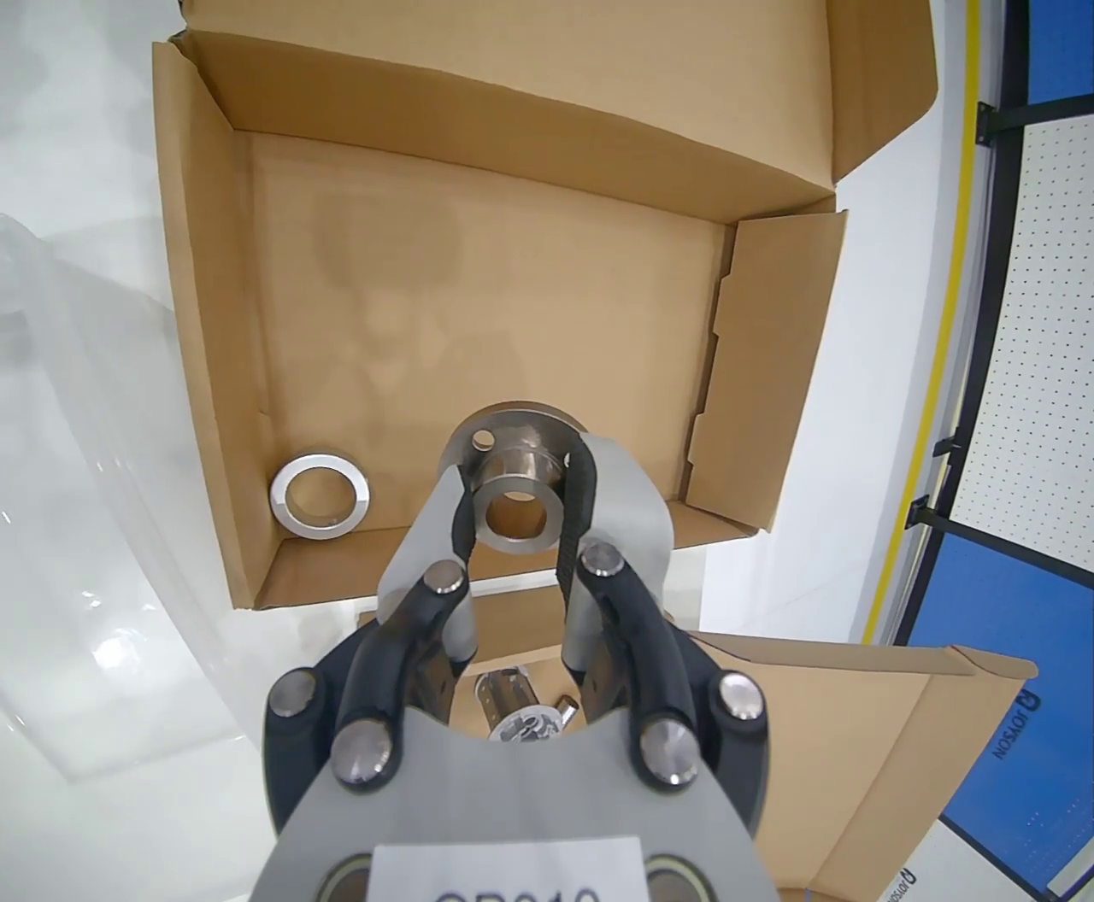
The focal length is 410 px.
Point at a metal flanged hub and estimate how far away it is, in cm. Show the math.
Pixel: (510, 449)
Opposite edges: (489, 545), (522, 401)
Size in the image = √((522 - 489)² + (545 - 401)²) = 148 px
Real size ≈ 4.3 cm
Depth = focal length × real size / size in the image = 410 × 4.3 / 148 = 11.9 cm
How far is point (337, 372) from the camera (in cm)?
21.7
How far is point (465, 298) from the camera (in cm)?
23.1
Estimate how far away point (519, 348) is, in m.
0.25
